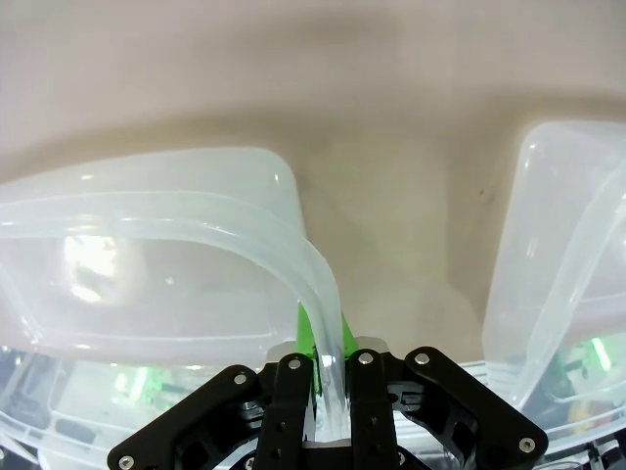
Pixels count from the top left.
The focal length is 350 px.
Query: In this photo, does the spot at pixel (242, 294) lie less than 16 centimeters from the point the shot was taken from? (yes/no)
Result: no
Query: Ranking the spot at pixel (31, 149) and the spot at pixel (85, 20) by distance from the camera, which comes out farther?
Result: spot at pixel (31, 149)
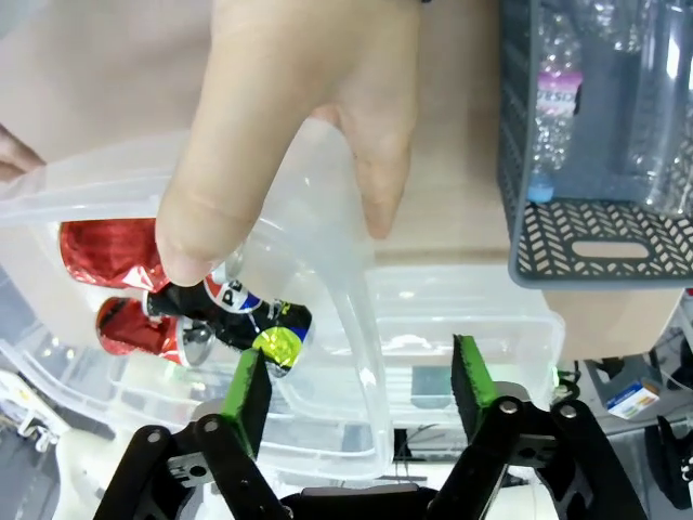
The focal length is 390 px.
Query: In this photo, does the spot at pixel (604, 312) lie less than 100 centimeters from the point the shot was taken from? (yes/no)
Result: yes
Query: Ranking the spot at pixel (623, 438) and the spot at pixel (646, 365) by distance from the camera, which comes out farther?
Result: spot at pixel (623, 438)
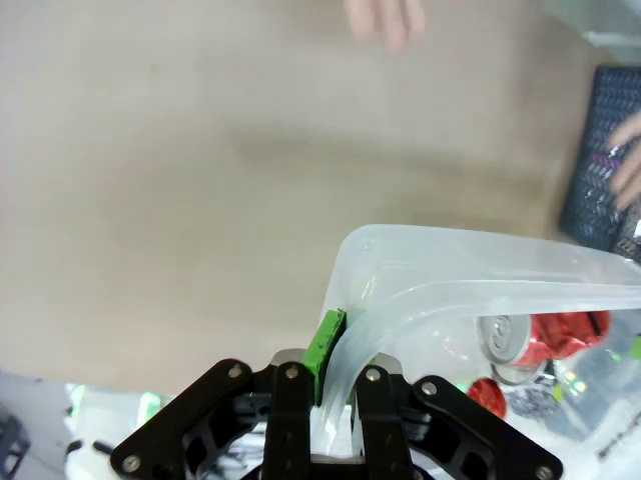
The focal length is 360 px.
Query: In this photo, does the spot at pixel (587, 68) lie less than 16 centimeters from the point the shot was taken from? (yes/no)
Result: no
